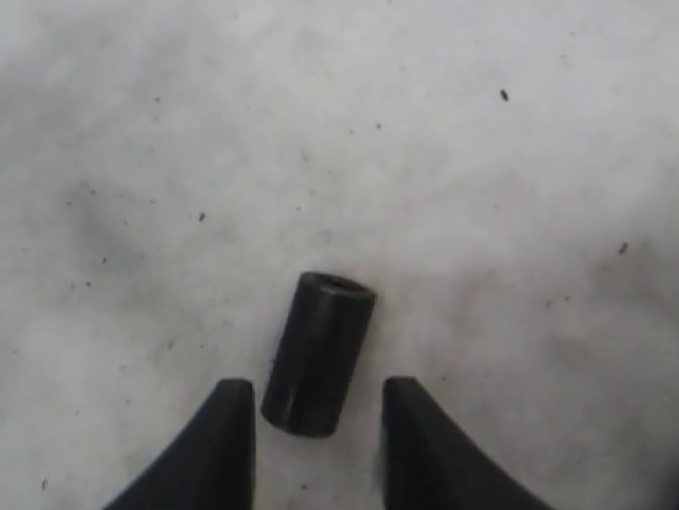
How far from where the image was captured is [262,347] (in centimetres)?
15.5

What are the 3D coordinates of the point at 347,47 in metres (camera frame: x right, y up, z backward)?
(0.002, 0.047, -0.148)

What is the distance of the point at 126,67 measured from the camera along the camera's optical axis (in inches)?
5.98

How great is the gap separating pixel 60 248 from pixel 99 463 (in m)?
0.053

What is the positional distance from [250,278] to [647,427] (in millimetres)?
95

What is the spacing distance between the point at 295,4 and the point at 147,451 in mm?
111

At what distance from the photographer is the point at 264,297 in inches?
6.05

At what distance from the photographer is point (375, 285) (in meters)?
0.152

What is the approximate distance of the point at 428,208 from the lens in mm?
149

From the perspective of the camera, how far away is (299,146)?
0.150 m

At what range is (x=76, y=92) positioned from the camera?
0.153 metres

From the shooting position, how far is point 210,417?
0.098 meters

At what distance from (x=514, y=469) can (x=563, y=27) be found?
0.099 metres

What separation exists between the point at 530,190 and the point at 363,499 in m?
0.081

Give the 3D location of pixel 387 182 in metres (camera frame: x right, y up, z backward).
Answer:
(0.011, 0.017, -0.150)

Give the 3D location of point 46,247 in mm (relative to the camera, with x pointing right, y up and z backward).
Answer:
(-71, 2, -157)

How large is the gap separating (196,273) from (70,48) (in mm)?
61

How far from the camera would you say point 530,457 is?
0.152m
